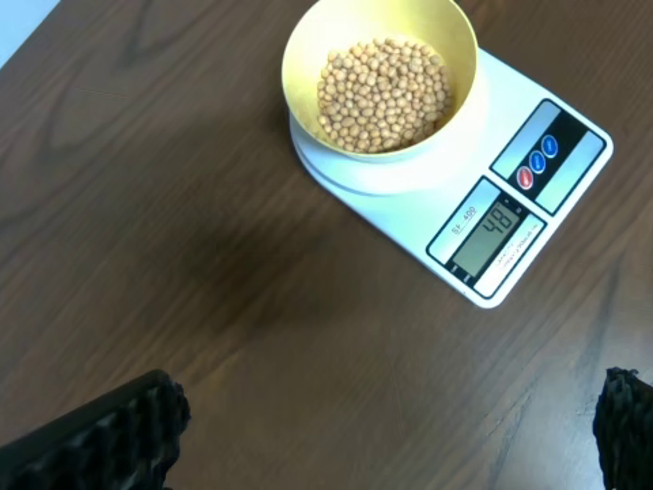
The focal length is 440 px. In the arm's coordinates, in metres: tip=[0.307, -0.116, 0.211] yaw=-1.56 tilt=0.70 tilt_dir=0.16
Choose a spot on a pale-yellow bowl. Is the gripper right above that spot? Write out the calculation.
Pale-yellow bowl: pixel (340, 22)
Spot straight below the gripper: (430, 368)
Offset right in the image ≈ -0.053 m
Offset up in the image ≈ 0.222 m
Image right, in the arm's axes = (cos(yaw), sin(yaw)) = (cos(-1.56), sin(-1.56)) = (0.011, -1.000)
Image up, in the arm's axes = (-sin(yaw), cos(yaw)) = (1.000, 0.011)
Move = offset right × image right + offset up × image up = -0.053 × (0.011, -1.000) + 0.222 × (1.000, 0.011) = (0.221, 0.055) m
Target = tip + move = (0.307, -0.116) + (0.221, 0.055) = (0.528, -0.061) m
Distance to move = √(0.221² + 0.055²) = 0.228 m
Lined up (within 0.02 m)? 0.228 ≥ 0.02, so no
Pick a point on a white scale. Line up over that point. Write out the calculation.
White scale: pixel (474, 202)
Spot straight below the gripper: (430, 368)
Offset right in the image ≈ 0.032 m
Offset up in the image ≈ 0.111 m
Image right, in the arm's axes = (cos(yaw), sin(yaw)) = (cos(-1.56), sin(-1.56)) = (0.011, -1.000)
Image up, in the arm's axes = (-sin(yaw), cos(yaw)) = (1.000, 0.011)
Move = offset right × image right + offset up × image up = 0.032 × (0.011, -1.000) + 0.111 × (1.000, 0.011) = (0.111, -0.031) m
Target = tip + move = (0.307, -0.116) + (0.111, -0.031) = (0.418, -0.147) m
Distance to move = √(0.111² + (-0.031)²) = 0.115 m
Lined up to begin with (within 0.02 m)? 0.115 ≥ 0.02, so no
